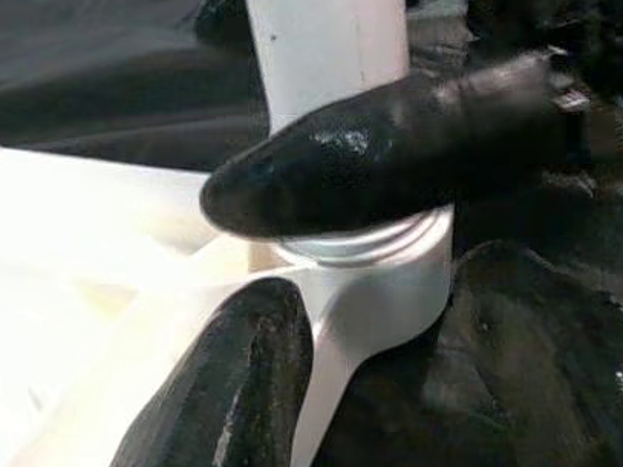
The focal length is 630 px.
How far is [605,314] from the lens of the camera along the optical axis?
0.07 meters

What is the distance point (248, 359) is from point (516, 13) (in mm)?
93

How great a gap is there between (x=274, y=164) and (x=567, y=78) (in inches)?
2.27

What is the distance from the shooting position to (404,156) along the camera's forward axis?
0.11m

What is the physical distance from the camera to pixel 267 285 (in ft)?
0.31

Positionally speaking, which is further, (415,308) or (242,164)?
(415,308)

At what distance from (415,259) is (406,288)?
0.034ft

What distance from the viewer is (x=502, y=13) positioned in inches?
5.10

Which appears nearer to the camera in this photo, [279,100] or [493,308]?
[493,308]

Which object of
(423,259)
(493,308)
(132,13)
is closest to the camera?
(493,308)

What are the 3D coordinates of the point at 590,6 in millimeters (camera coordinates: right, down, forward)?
(55, -44, 119)

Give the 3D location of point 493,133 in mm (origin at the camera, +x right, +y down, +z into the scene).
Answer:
(33, -18, 111)

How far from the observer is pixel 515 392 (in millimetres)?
82

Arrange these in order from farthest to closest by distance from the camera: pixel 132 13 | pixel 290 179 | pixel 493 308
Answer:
pixel 132 13 > pixel 290 179 > pixel 493 308

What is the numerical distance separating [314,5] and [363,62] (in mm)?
16

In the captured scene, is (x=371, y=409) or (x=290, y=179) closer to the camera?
(x=290, y=179)

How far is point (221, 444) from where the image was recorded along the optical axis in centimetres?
6.2

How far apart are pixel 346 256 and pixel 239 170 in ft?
0.12

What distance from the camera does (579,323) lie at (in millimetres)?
70

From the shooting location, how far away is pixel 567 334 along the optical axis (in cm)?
6.9

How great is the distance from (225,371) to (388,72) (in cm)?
9.3

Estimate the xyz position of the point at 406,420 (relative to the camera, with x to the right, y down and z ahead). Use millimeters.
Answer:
(27, 53, 180)

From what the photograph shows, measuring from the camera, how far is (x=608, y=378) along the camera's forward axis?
0.06 metres
